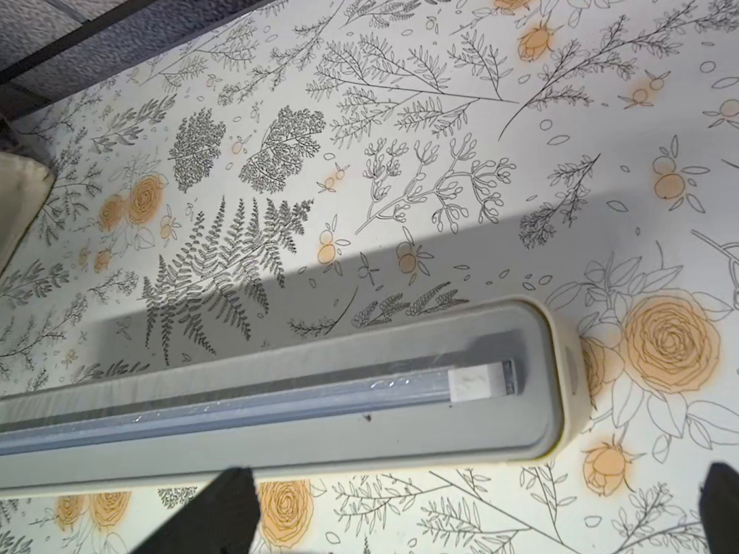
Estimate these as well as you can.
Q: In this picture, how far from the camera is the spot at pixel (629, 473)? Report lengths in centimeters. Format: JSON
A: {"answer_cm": 17.7}
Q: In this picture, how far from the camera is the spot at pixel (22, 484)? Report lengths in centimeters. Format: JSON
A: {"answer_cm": 30.2}
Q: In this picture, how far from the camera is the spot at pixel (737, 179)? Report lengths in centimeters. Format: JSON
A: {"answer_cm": 16.6}
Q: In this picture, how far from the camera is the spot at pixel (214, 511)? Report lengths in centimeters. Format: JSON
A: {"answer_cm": 9.4}
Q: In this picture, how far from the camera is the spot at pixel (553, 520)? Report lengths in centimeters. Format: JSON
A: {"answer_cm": 19.3}
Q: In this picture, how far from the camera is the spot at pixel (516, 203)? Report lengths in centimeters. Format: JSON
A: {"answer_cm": 22.5}
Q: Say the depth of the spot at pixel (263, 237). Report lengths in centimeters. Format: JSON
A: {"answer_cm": 32.5}
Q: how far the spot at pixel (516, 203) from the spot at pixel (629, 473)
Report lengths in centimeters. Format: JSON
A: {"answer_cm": 12.6}
